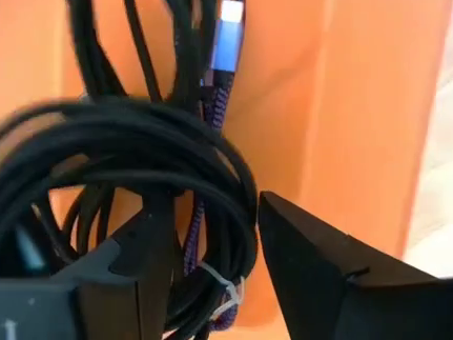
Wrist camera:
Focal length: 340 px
1. Move the end effector until it points at the loose coil at (100, 140) — how far in each direction, sideways and vertical in centimetres?
3 left / 3 up
2. Move the end effector until it points at the bin at (373, 86) — how far in each direction, sideways and vertical in centimetres?
6 right / 3 up
3. Along the gripper's forward direction, how far do the fingertips have left to the bin at (373, 86) in centimetres?
4
